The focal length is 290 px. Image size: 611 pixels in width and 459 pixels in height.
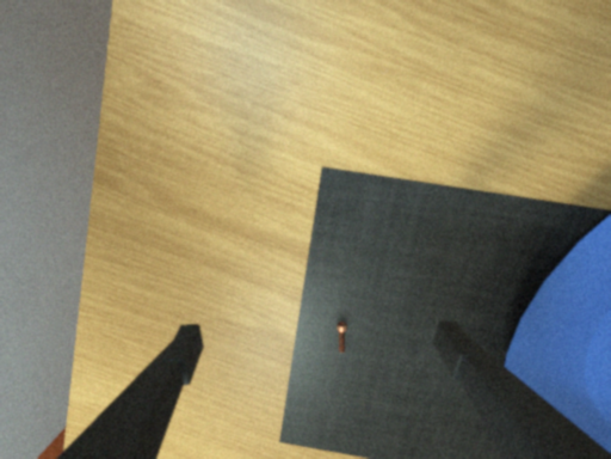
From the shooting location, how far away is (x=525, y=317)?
147 mm

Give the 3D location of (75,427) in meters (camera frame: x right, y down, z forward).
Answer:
(-0.186, 0.160, 0.230)

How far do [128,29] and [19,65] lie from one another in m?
0.17

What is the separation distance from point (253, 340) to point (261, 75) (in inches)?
6.24

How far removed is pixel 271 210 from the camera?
16.3 cm

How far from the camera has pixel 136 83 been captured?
147 millimetres

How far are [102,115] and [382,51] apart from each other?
14.9 centimetres

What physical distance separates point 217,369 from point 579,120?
0.832 feet

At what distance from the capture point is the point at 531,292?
16.4 cm

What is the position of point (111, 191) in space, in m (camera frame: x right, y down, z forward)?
(-0.113, -0.022, 0.167)

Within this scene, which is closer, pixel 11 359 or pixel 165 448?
pixel 165 448

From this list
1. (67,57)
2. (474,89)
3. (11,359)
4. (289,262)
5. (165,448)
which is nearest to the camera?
(474,89)

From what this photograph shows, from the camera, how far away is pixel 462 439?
0.20m

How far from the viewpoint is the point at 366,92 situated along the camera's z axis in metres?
0.14

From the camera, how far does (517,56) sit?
0.430ft

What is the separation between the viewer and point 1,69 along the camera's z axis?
0.22m

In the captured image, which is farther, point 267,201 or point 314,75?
point 267,201

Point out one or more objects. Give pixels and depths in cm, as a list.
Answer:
- bolt [341, 335]: 17.7 cm
